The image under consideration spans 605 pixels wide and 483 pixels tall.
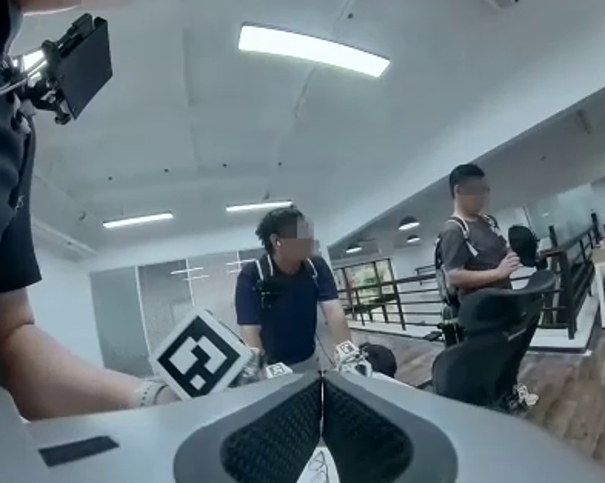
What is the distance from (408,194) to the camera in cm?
321.6

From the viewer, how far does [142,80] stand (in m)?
2.10

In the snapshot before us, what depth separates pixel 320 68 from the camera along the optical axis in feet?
8.20

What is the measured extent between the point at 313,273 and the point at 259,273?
254 millimetres

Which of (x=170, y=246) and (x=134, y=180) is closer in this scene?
(x=134, y=180)

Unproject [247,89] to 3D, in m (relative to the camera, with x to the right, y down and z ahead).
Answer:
(-0.725, -1.927, 2.673)

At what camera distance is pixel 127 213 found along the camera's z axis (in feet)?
14.24

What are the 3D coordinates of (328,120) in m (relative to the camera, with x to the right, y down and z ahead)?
(0.393, -1.937, 3.486)

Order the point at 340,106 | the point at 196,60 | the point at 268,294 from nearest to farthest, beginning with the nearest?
1. the point at 268,294
2. the point at 196,60
3. the point at 340,106

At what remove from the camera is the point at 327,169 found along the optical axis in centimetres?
499.8

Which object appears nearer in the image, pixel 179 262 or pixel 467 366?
pixel 467 366

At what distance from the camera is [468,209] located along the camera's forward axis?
117.0cm

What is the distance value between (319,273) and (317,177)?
14.537 feet

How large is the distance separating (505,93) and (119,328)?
6.96m

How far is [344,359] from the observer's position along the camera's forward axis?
855 mm

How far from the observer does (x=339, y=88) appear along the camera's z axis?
9.348 feet

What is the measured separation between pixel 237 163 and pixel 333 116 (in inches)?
76.01

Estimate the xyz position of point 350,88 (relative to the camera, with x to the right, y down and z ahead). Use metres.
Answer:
(0.619, -2.115, 2.850)

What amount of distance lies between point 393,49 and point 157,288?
18.173 feet

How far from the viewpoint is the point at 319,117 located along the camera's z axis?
11.135ft

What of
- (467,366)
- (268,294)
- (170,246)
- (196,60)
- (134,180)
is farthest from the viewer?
(170,246)

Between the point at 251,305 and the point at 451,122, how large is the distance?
119.01 inches

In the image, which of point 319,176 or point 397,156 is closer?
point 397,156
